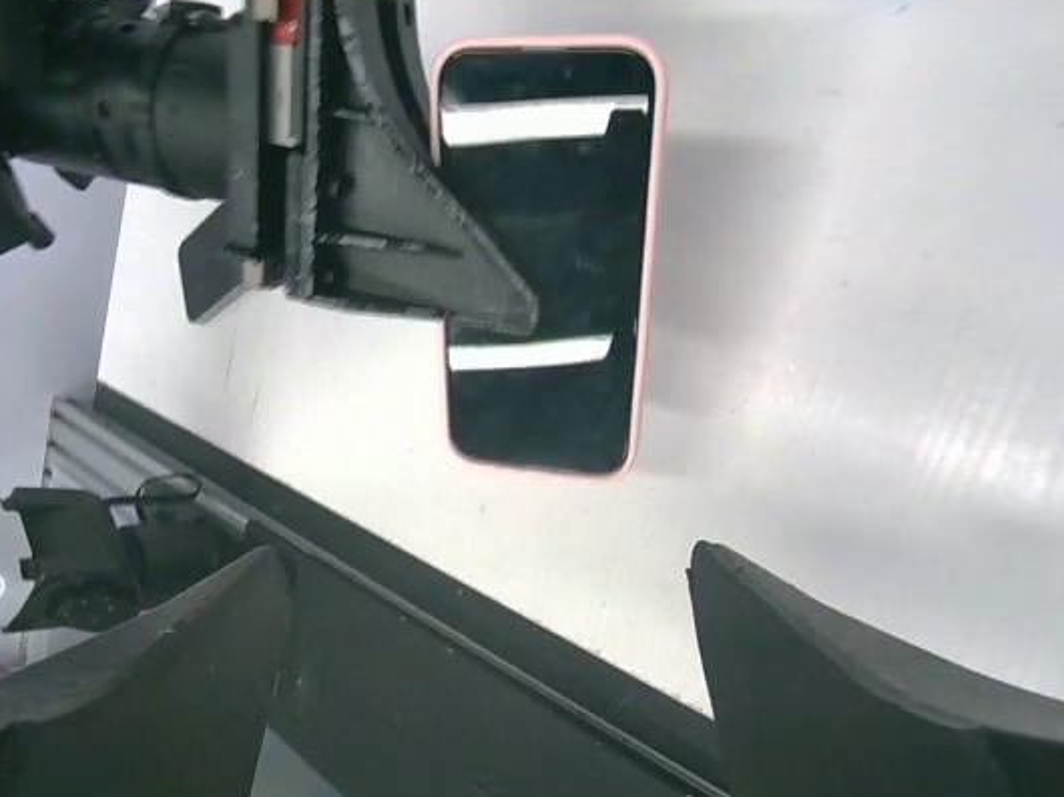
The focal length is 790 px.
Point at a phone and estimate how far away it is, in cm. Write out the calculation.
Pixel: (545, 123)
Edges: (549, 39), (549, 470)
Apparent size = 470 - 39 = 431 px
Actual size ≈ 14.5 cm
Distance = focal length × actual size / apparent size = 790 × 14.5 / 431 = 26.6 cm
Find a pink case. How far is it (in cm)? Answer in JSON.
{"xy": [607, 43], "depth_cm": 23.2}
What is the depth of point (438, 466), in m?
0.45
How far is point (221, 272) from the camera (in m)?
0.58
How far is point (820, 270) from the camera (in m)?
0.32
